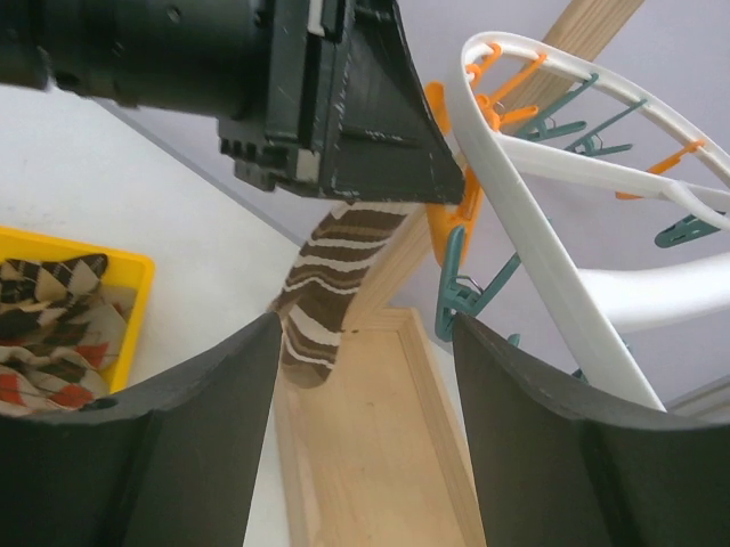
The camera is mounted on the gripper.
1. Depth to the surface at [510, 328], please. Give it in centimetres. Number only.
72.1
2. Range to the surface at [410, 34], in centimetres? Number only.
53.9
3. Looking at this photo, is the surface at [323, 462] farther from the camera than the surface at [8, 411]?
Yes
4. In this picture, how far from the camera is the surface at [654, 340], in centimetres? Number only.
64.6
5. Which has more distance from the camera: the surface at [616, 18] or the surface at [64, 198]?
surface at [64, 198]
6. Estimate the true distance between the surface at [616, 18] and the surface at [654, 340]. Give it in centimetres. Number only.
47.6
7. How far is it from the surface at [323, 462] over to the surface at [64, 198], in centimetres? Number only.
49.8
